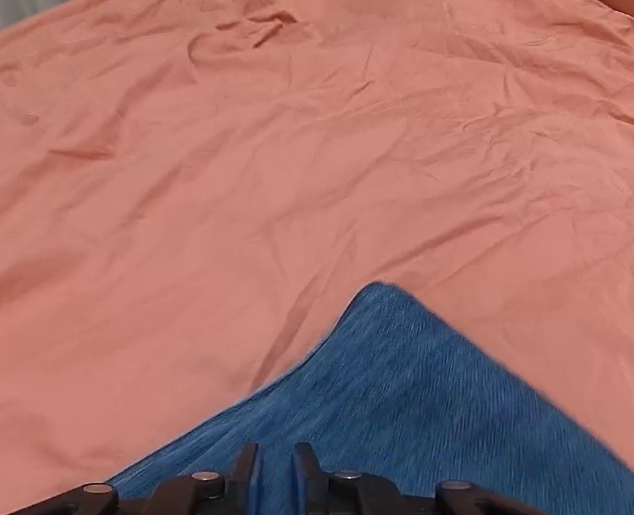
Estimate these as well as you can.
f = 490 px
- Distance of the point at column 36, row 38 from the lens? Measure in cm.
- approx. 57.6 centimetres
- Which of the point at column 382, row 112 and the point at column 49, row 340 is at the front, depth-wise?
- the point at column 49, row 340
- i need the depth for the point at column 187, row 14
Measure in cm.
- approx. 54.9 centimetres
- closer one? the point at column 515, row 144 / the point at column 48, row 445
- the point at column 48, row 445
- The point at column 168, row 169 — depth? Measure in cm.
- approx. 30.6 centimetres
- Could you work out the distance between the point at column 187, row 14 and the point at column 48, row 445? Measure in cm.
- approx. 53.9 centimetres
